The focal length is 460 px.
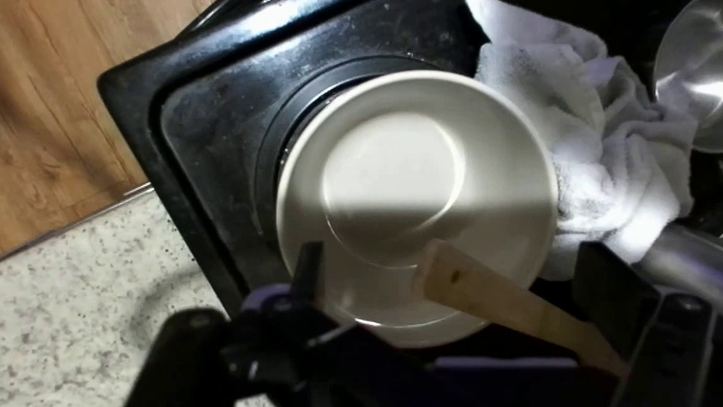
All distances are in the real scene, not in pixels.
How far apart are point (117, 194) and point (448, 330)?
1188 mm

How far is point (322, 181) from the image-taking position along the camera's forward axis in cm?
30.9

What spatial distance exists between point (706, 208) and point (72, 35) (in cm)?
130.9

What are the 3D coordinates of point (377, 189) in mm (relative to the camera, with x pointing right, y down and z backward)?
(11, -10, -321)

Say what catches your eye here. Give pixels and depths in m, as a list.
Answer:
- grey-white cloth (585, 148): 0.253 m
- wooden spatula (496, 294): 0.229 m
- cream bowl (418, 76): 0.238 m

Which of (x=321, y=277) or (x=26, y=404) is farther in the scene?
(x=26, y=404)

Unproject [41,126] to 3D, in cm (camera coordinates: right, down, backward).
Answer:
(-80.9, -19.6, -117.6)

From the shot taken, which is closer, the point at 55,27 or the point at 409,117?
the point at 409,117

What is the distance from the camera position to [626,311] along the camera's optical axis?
129 mm

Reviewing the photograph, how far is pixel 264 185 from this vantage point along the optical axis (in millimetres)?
331

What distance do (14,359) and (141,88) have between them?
10.36 inches

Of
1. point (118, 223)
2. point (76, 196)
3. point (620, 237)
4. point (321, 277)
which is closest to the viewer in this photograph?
point (321, 277)

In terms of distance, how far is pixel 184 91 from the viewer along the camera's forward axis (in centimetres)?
31.3

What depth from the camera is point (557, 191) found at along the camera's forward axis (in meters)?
0.26

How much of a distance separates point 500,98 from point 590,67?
87mm

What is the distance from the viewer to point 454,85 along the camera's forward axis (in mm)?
244

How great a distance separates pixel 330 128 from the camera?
268 mm

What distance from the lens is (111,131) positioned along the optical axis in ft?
3.92
